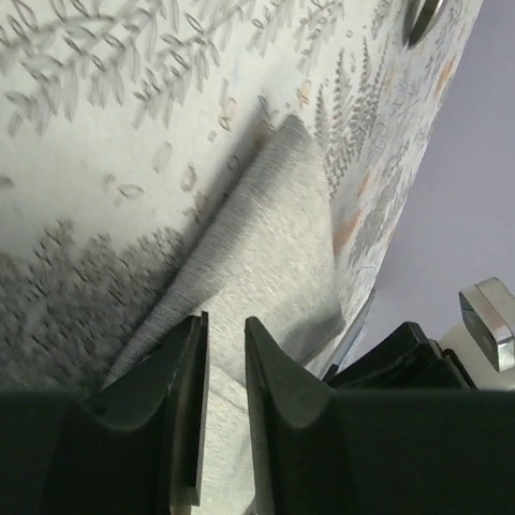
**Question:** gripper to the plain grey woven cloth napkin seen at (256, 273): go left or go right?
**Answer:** Right.

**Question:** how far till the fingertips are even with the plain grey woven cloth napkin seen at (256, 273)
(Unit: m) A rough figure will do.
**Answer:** Roughly 0.02 metres.

